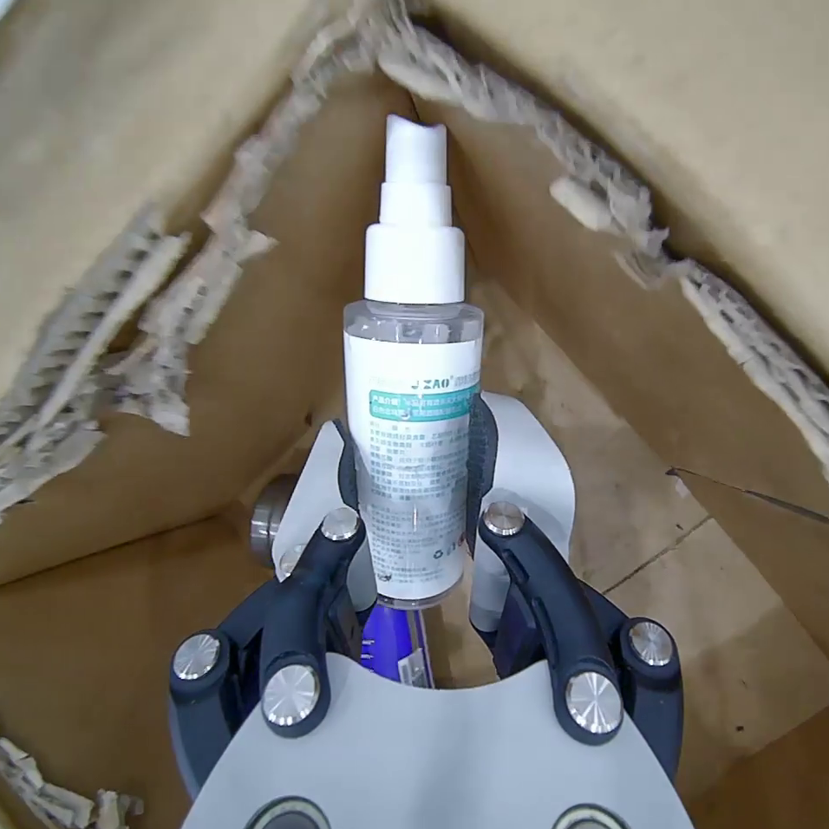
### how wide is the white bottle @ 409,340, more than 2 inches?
no

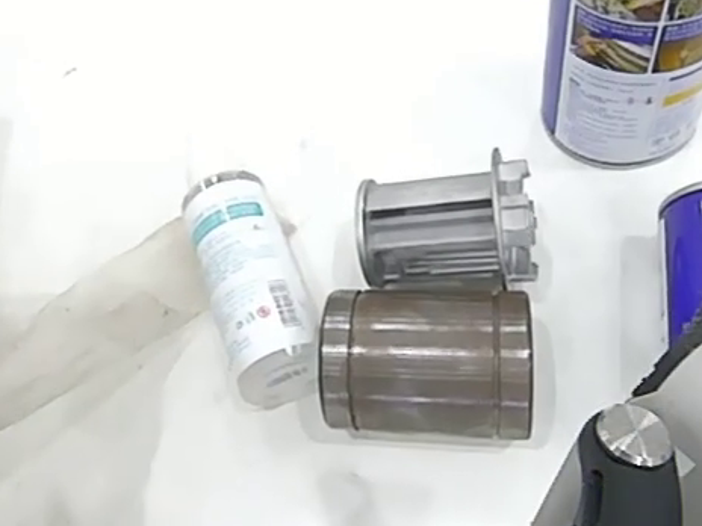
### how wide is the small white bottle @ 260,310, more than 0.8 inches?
yes

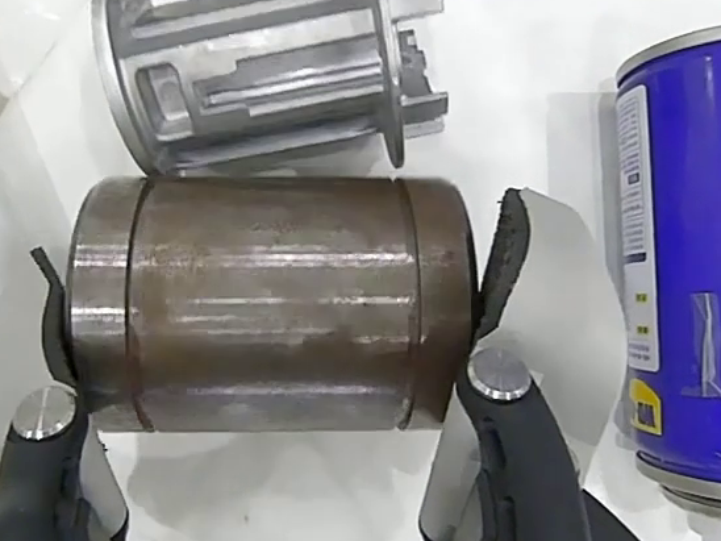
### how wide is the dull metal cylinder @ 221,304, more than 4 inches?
no

